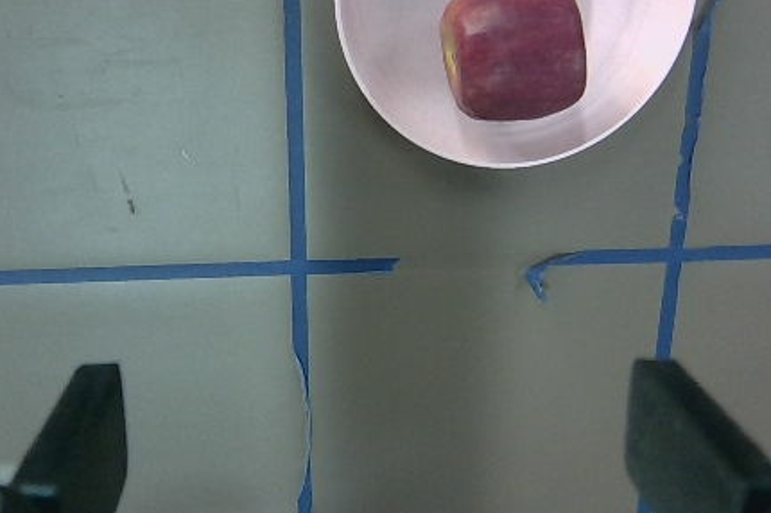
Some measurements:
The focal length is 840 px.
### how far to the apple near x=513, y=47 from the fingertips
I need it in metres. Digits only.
0.282

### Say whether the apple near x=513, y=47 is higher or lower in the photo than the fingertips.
higher

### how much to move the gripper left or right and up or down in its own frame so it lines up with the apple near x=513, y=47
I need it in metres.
0.079 to the right, then 0.049 up

